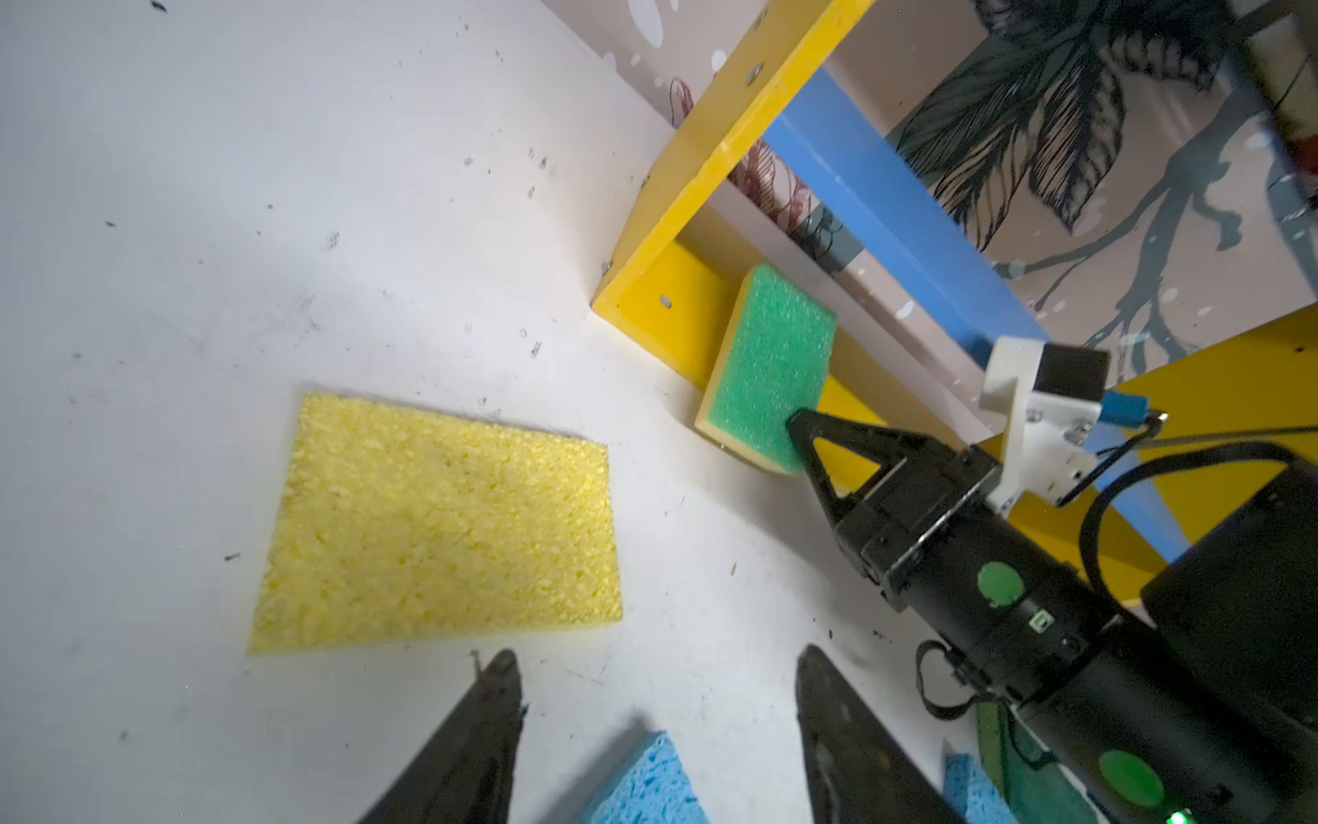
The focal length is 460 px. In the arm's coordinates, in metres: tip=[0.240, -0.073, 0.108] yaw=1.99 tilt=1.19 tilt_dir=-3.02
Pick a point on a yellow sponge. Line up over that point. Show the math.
Yellow sponge: pixel (441, 520)
Where the gripper would land: (475, 708)
Offset right in the picture: about -0.029 m
Offset up in the picture: about 0.053 m
Picture right, in the arm's axes = (cos(yaw), sin(yaw)) = (cos(1.99), sin(1.99)) = (-0.407, 0.913)
Picture up, in the arm's axes = (-sin(yaw), cos(yaw)) = (-0.913, -0.407)
Move = offset right * picture right + offset up * picture up = -0.029 * (-0.407, 0.913) + 0.053 * (-0.913, -0.407) = (-0.037, -0.048) m
Target = tip + move = (0.240, -0.073) + (-0.037, -0.048) = (0.203, -0.121) m
Length of the move = sqrt((-0.037)^2 + (-0.048)^2) = 0.061 m
Lined up before the move (within 0.02 m)? 0.061 >= 0.02, so no
